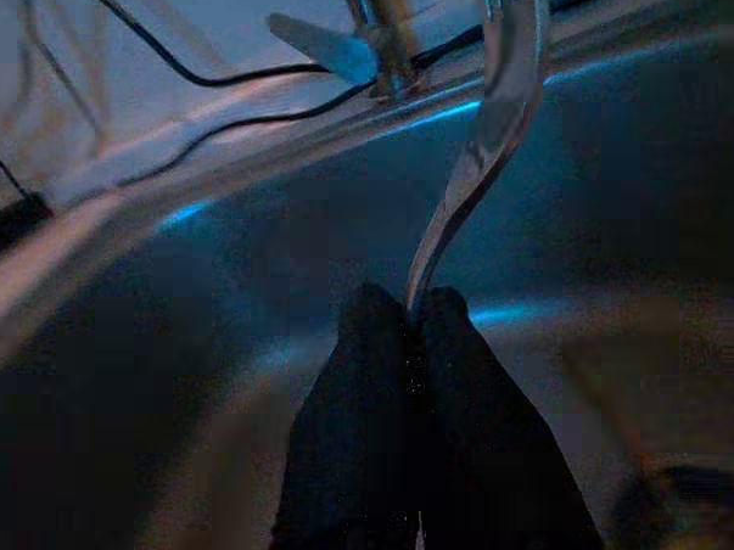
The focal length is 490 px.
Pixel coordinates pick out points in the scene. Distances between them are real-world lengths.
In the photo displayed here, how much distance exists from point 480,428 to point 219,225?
33.2 cm

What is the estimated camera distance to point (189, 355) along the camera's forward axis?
383mm

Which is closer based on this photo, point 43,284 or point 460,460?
point 460,460

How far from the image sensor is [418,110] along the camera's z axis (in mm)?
309

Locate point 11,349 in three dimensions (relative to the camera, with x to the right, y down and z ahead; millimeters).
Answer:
(-218, 46, 296)

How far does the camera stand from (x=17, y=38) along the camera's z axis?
0.40 metres

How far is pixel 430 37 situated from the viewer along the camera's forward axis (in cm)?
34.8

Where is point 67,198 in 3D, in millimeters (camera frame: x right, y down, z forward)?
(-304, -77, 488)

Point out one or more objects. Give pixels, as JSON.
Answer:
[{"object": "fork", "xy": [491, 119]}]

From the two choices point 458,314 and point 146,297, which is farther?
point 146,297

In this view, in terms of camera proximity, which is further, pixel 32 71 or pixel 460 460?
pixel 32 71

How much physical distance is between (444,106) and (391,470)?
273mm

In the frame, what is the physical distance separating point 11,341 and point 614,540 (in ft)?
1.20

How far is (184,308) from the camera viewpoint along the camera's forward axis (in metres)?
0.38

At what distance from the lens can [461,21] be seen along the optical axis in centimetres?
34.1

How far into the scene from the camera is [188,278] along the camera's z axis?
0.38 metres

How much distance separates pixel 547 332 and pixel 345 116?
212mm

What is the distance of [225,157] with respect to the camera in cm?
39.8
